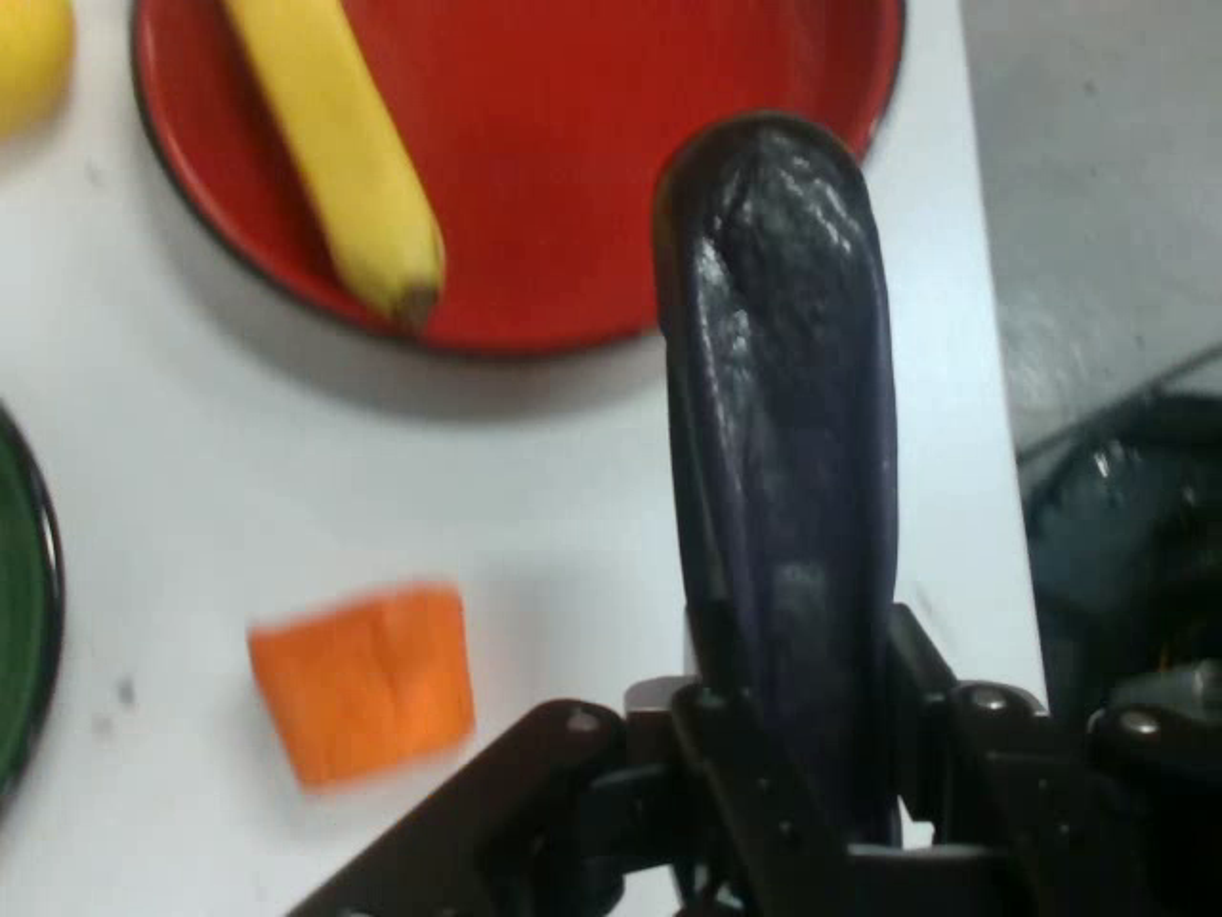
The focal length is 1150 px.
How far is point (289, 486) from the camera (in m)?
0.364
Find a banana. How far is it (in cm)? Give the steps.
Pixel: (367, 195)
Edges: (298, 174), (396, 132)
Apparent span = sqrt((396 - 298)^2 + (174 - 132)^2) = 107 px
Actual span: about 3.1 cm
Depth = focal length * actual span / apparent span = 1150 * 3.1 / 107 = 33.3 cm
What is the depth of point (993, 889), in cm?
10.5
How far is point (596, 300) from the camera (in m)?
0.362
